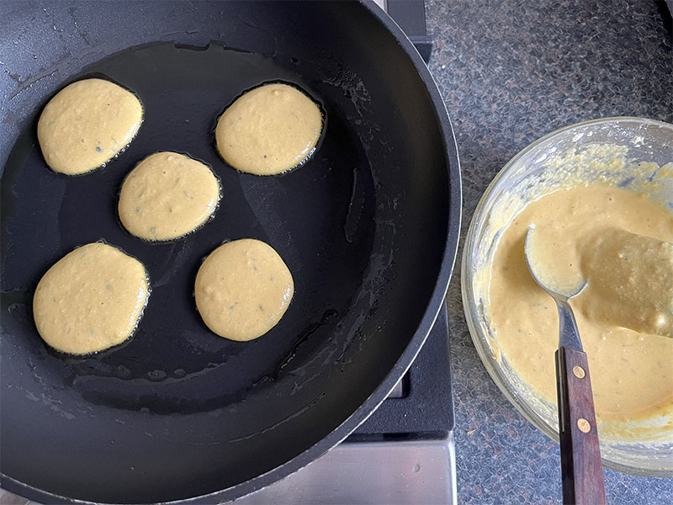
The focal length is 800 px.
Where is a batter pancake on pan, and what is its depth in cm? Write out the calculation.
Location: (90, 300)
Opposite edges: (40, 336), (140, 263)
Span in the image = sqrt((140 - 40)**2 + (336 - 263)**2) = 124 px
True span ~ 7.2 cm
Distance from the camera = focal length * true span / span in the image = 800 * 7.2 / 124 = 46.5 cm
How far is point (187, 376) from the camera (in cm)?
45.2
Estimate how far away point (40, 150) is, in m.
0.49
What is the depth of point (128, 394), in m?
0.45
